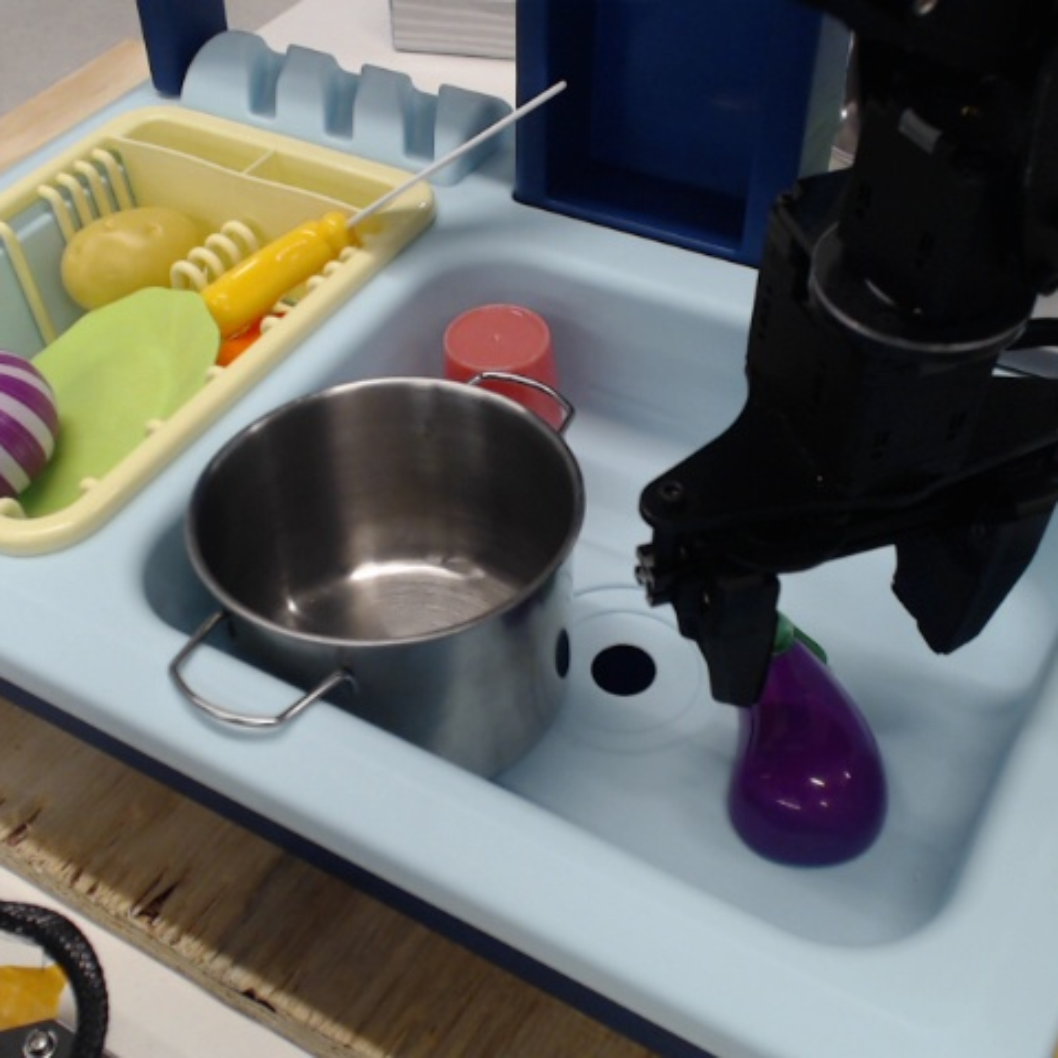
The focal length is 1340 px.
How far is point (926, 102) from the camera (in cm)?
21.5
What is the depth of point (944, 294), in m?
0.223
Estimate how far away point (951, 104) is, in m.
0.214
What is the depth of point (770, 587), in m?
0.273
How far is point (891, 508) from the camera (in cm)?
26.7
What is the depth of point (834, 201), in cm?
25.8
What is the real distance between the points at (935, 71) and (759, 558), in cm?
10.2
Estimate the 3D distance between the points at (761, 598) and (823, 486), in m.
0.026
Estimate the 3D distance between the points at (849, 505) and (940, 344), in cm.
4.7
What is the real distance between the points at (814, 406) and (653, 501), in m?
0.037
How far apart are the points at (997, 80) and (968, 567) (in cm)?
11.8
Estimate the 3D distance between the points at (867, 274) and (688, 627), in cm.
10.7
